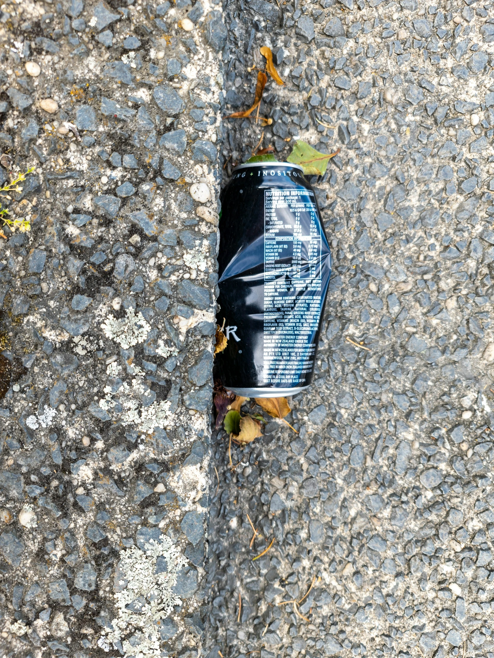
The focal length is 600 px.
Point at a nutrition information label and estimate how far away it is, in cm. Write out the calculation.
Location: (291, 285)
Opposite edges: (288, 385), (292, 189)
Size in the image = √((292 - 288)² + (385 - 189)²) = 196 px
Physical size ≈ 13.6 cm
Depth = focal length · physical size / size in the image = 600 · 13.6 / 196 = 41.6 cm
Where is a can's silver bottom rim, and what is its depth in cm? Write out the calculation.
Location: (267, 391)
Opposite edges: (225, 387), (308, 387)
Size in the image = 308 - 225 = 83 px
Physical size ≈ 5.8 cm
Depth = focal length · physical size / size in the image = 600 · 5.8 / 83 = 41.9 cm
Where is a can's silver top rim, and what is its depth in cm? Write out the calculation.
Location: (268, 165)
Opposite edges: (232, 169), (302, 166)
Size in the image = √((302 - 232)² + (169 - 166)²) = 70 px
Physical size ≈ 4.8 cm
Depth = focal length · physical size / size in the image = 600 · 4.8 / 70 = 41.1 cm
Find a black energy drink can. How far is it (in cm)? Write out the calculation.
Location: (269, 280)
Opposite edges: (267, 397), (273, 162)
Size in the image = √((273 - 267)² + (397 - 162)²) = 235 px
Physical size ≈ 16.3 cm
Depth = focal length · physical size / size in the image = 600 · 16.3 / 235 = 41.6 cm
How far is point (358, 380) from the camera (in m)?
0.475
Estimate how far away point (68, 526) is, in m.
0.408
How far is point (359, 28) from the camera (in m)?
0.463
